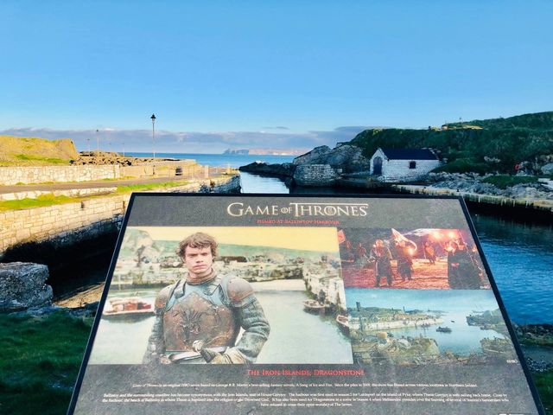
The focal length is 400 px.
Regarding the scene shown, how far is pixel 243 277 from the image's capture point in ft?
18.6

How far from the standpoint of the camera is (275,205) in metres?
6.58

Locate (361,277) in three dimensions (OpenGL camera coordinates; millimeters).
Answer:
(1217, -994, -5711)

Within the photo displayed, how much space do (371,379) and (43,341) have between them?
25.6ft

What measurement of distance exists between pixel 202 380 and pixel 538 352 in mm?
9096

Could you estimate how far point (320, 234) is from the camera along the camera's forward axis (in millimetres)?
6160

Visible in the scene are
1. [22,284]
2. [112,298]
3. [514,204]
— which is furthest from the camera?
[514,204]

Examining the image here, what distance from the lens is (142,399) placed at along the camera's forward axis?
457 centimetres

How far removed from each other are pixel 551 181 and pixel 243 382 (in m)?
61.9

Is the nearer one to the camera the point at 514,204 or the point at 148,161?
the point at 514,204

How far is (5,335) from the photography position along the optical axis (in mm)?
9203

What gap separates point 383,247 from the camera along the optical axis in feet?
19.5

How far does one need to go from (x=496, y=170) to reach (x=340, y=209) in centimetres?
7759

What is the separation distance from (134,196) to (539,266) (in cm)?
2648

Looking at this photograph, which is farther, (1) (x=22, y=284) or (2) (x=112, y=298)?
(1) (x=22, y=284)

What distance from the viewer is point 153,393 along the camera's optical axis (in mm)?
4621

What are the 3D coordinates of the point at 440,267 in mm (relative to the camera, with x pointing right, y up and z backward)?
(2405, -882, -5867)

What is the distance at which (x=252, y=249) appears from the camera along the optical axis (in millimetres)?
5918

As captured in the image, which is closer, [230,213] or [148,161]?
[230,213]

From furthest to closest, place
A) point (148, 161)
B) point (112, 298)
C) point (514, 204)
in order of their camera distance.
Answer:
point (148, 161) → point (514, 204) → point (112, 298)

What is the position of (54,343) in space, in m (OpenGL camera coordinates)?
(-4.94, -3.02, -8.88)

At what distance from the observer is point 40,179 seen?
30.7 m

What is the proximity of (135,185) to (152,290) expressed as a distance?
26142mm
